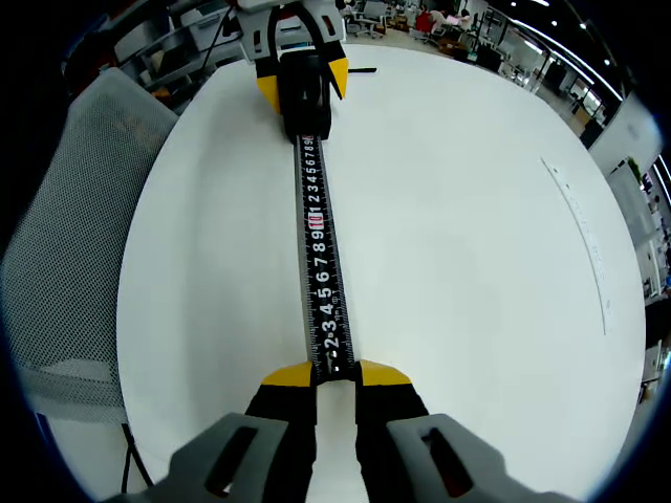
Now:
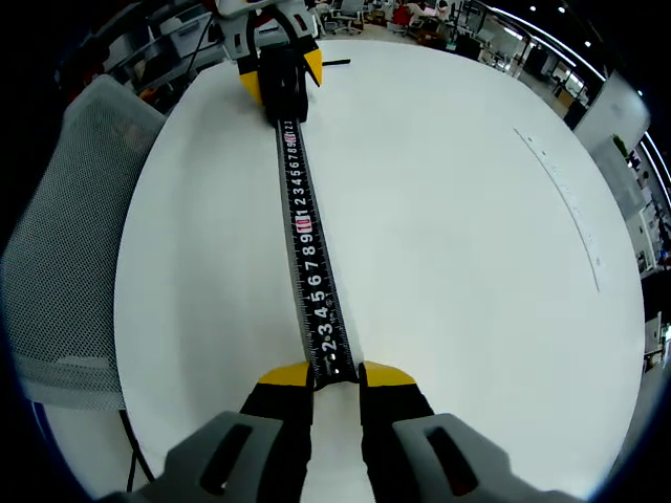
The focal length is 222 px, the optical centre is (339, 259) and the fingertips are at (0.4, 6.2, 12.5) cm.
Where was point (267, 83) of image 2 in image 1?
[287, 93]
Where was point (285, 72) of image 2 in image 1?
[308, 84]
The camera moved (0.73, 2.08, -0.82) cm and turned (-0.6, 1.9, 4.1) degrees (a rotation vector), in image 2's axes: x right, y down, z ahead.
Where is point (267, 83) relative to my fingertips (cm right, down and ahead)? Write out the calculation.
Same point in image 1: (287, 93)
Lens distortion: too large to triangulate
Depth ≈ 16.0 cm
Right of the camera ≈ -7.1 cm
Down from the camera ≈ -17.5 cm
From the fingertips = (right, down, depth) - fingertips = (-7.1, -17.5, 16.0) - (0.4, 6.2, 12.5) = (-7.5, -23.7, 3.5) cm
Between the fingers? no
